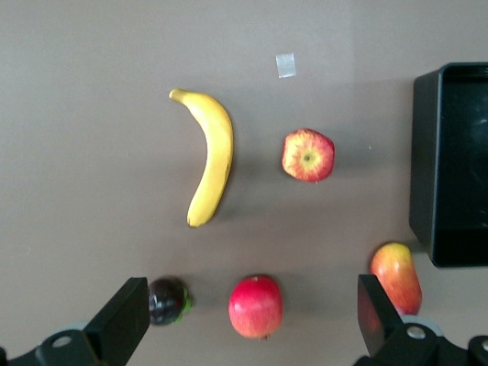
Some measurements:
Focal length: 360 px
If each object's y is its pixel distance from the top edge of the image, which is farther from zero, the banana or the red apple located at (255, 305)?
A) the banana
B) the red apple
Answer: B)
Viewed upside down, would the red apple look higher in the photo than the banana?
A) yes
B) no
Answer: A)
